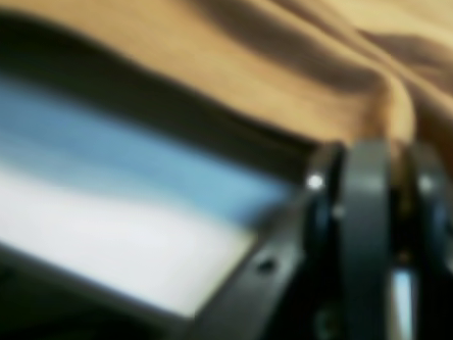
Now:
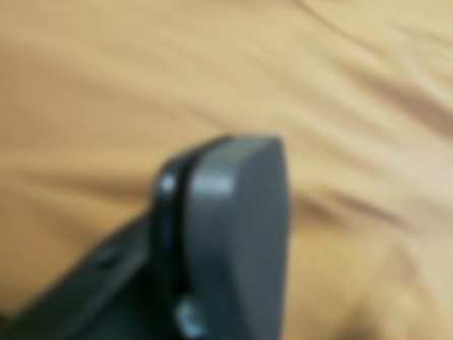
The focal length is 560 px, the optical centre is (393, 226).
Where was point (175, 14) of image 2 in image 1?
out of view
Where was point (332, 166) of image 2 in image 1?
out of view
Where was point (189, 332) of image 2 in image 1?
on the gripper
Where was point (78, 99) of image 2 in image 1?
out of view
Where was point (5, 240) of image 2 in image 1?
out of view
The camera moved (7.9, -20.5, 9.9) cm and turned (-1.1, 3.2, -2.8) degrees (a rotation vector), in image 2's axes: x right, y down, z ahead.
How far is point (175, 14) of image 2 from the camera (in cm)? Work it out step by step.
Match in image 1: out of view, so can't triangulate
Estimated depth ~ 22.9 cm
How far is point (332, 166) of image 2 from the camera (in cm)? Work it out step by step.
Match in image 1: out of view, so can't triangulate
Estimated depth ~ 21.9 cm
